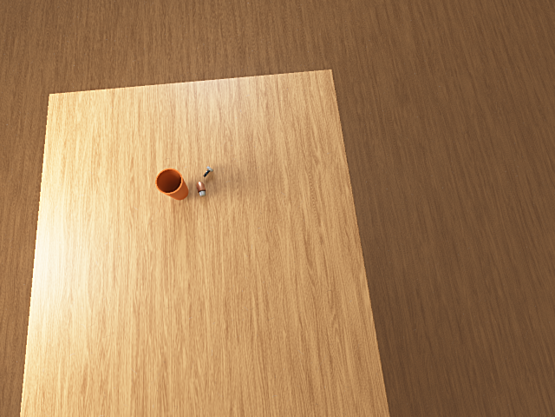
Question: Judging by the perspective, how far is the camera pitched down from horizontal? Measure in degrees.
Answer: 76

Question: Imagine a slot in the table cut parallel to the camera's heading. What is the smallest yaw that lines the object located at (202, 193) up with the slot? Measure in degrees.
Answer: 18

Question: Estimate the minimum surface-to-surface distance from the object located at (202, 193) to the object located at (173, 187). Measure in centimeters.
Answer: 2

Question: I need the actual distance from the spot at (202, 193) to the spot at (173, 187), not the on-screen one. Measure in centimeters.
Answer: 9

